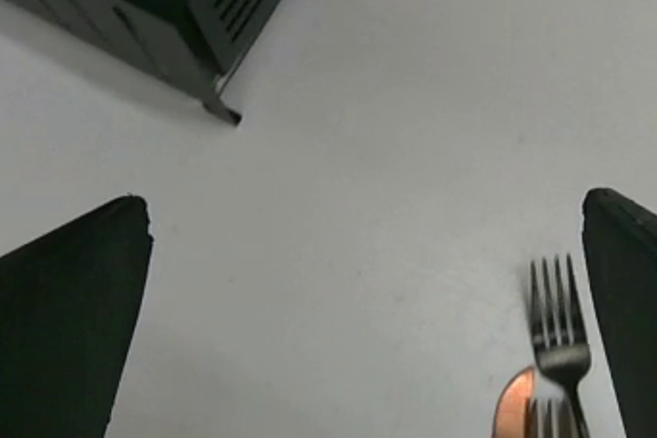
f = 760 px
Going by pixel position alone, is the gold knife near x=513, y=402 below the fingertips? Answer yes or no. yes
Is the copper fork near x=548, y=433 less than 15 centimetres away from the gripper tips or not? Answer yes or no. no
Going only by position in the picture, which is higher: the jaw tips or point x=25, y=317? the jaw tips
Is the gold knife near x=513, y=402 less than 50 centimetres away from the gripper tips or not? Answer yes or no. yes
